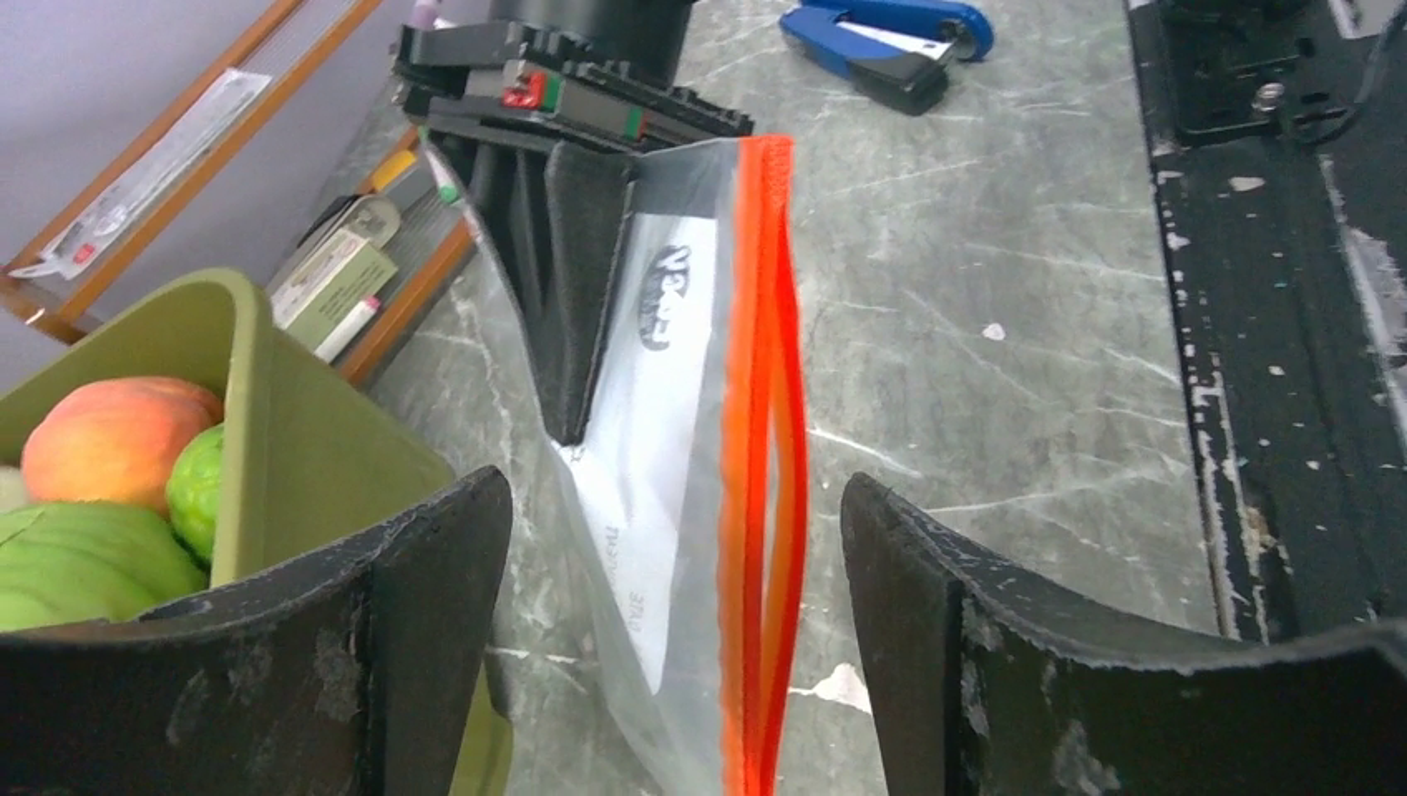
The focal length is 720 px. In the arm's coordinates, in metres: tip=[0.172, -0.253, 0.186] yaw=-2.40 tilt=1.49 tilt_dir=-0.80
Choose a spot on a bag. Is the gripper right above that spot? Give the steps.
Bag: pixel (686, 463)
Going straight down, the gripper lands at: (689, 502)
Error right in the picture ≈ 0.000 m
Error up in the picture ≈ 0.009 m
Picture right, in the arm's axes = (cos(yaw), sin(yaw)) = (cos(-2.40), sin(-2.40)) = (-0.737, -0.675)
Picture up, in the arm's axes = (-sin(yaw), cos(yaw)) = (0.675, -0.737)
Move = error right × picture right + error up × picture up = 0.000 × (-0.737, -0.675) + 0.009 × (0.675, -0.737) = (0.006, -0.007) m
New position = tip + move = (0.172, -0.253) + (0.006, -0.007) = (0.178, -0.260) m
Length of the move = √(0.006² + (-0.007)²) = 0.009 m
Lined up (within 0.02 m)? 0.009 < 0.02, so yes
